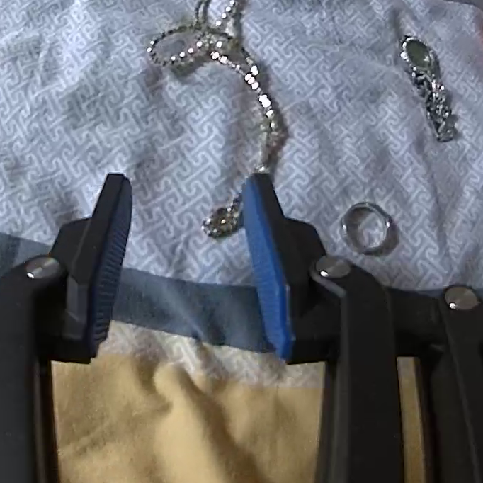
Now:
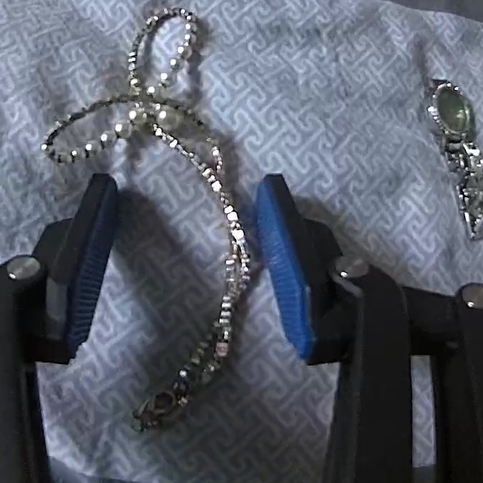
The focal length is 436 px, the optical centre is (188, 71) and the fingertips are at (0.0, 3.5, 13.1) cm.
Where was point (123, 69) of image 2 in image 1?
[190, 20]
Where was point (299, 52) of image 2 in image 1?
[307, 15]
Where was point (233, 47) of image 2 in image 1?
[262, 10]
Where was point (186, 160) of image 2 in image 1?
[234, 71]
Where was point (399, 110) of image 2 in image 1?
[379, 54]
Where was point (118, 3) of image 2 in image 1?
out of view
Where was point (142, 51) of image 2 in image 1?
[201, 12]
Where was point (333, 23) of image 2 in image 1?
out of view
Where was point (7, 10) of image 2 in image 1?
out of view
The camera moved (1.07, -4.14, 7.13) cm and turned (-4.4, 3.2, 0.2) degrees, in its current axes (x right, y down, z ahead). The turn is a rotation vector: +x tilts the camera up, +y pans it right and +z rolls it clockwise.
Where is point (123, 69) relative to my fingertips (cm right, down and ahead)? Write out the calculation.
In image 1: (190, 20)
Lens distortion: small
Corrected for the turn = (190, 20) rotated by (4.4, -3.2, -0.2) degrees = (165, -14)
Shift in y = -14 - 69 = -83 px
Pixels from centre = -14 - 71 = -85 px
Depth = (focal length · move down - pixels from centre · move ahead) / shift = (436 · (-4.14) - (-85) · 7.13) / (-83) = (-1805.04 - (-606.05)) / (-83) = -1198.99 / (-83) = 14.4 cm
Right of the camera = (x - centre x) · depth / focal length = (123 - 188) · 14.4 / 436 = -2.1 cm
Down from the camera = (y - centre y) · depth / focal length = (69 - 71) · 14.4 / 436 = -0.1 cm
From the fingertips = (right, down, depth) - fingertips = (-2.1, -0.1, 14.4) - (0.0, 3.5, 13.1) = (-2.1, -3.6, 1.3) cm
Between the fingers? no
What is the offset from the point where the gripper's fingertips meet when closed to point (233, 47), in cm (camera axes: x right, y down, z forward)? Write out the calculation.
In image 1: (262, 10)
Lens distortion: small
Corrected for the turn = (262, 10) rotated by (4.4, -3.2, -0.2) degrees = (238, -24)
Shift in y = -24 - 47 = -71 px
Pixels from centre = -24 - 71 = -95 px
Depth = (focal length · move down - pixels from centre · move ahead) / shift = (436 · (-4.14) - (-95) · 7.13) / (-71) = (-1805.04 - (-677.35)) / (-71) = -1127.69 / (-71) = 15.9 cm
Right of the camera = (x - centre x) · depth / focal length = (233 - 188) · 15.9 / 436 = 1.6 cm
Down from the camera = (y - centre y) · depth / focal length = (47 - 71) · 15.9 / 436 = -0.9 cm
From the fingertips = (right, down, depth) - fingertips = (1.6, -0.9, 15.9) - (0.0, 3.5, 13.1) = (1.6, -4.4, 2.8) cm
Between the fingers? no
